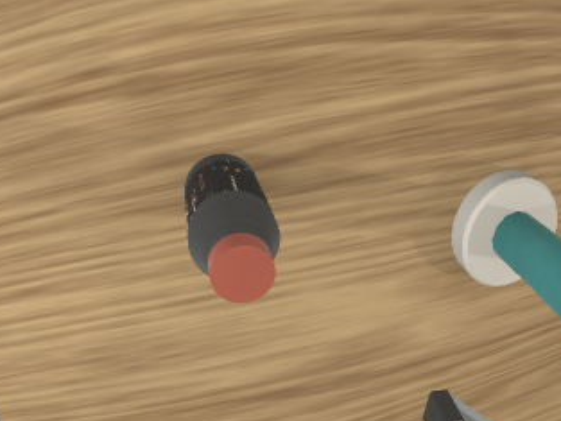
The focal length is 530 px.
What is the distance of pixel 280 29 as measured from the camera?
31.0cm

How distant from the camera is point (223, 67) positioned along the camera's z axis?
0.312m

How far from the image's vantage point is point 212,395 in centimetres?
40.6

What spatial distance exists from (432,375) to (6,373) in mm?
360

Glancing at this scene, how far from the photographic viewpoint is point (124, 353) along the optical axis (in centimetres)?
37.6

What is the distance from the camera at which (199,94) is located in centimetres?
31.6

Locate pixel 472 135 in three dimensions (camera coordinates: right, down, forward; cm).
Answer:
(13.7, -5.4, 36.1)

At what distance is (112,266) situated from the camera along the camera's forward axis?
0.348 metres

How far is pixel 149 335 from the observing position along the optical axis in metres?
0.374

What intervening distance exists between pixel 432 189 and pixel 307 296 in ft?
0.393

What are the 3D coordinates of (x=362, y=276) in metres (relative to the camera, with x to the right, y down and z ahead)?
(0.061, 0.048, 0.388)

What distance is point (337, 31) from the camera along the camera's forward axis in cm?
31.7
